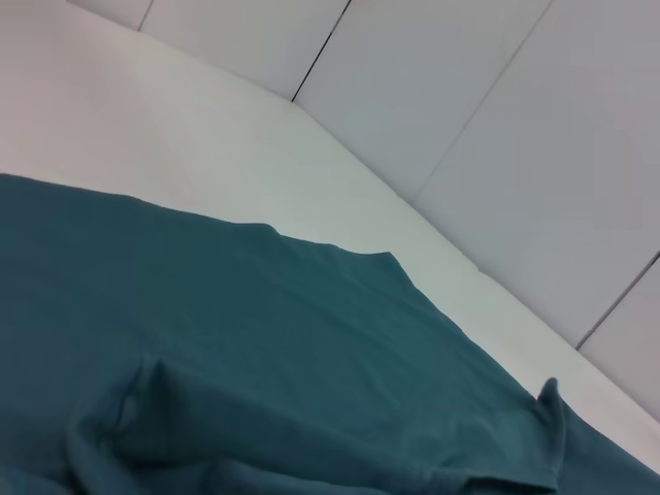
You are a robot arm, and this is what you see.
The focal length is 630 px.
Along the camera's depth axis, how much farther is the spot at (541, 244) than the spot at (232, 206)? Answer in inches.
The gap is 14.6 inches.
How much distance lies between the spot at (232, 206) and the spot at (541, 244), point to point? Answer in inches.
~22.5 inches
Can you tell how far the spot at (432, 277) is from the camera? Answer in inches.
It's 32.4 inches away.
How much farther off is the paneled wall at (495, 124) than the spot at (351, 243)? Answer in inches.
13.0 inches.
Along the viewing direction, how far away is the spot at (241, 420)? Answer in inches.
About 13.7 inches from the camera.
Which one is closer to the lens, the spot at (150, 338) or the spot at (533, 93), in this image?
Going with the spot at (150, 338).
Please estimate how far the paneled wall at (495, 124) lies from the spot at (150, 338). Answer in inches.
About 33.7 inches.
